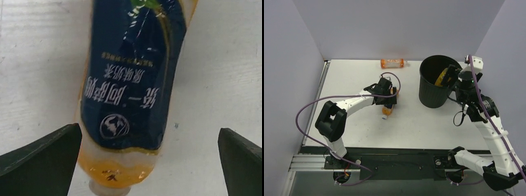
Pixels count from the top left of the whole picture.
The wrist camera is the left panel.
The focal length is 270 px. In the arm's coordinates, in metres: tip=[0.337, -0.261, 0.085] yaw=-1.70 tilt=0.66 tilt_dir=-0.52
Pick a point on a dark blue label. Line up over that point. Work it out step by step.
Dark blue label: pixel (131, 72)
Going straight down, the gripper lands at: (142, 124)
Offset right in the picture ≈ -0.006 m
Offset up in the picture ≈ 0.031 m
Picture right, in the arm's axes = (cos(yaw), sin(yaw)) = (cos(-1.70), sin(-1.70)) = (-0.129, -0.992)
Picture up, in the arm's axes = (-sin(yaw), cos(yaw)) = (0.992, -0.129)
Move = offset right × picture right + offset up × picture up = -0.006 × (-0.129, -0.992) + 0.031 × (0.992, -0.129) = (0.032, 0.002) m
New position = tip + move = (0.337, -0.261) + (0.032, 0.002) = (0.369, -0.259) m
Length of the move = √(0.032² + 0.002²) = 0.032 m
Already lined up (within 0.02 m)? 0.032 ≥ 0.02, so no
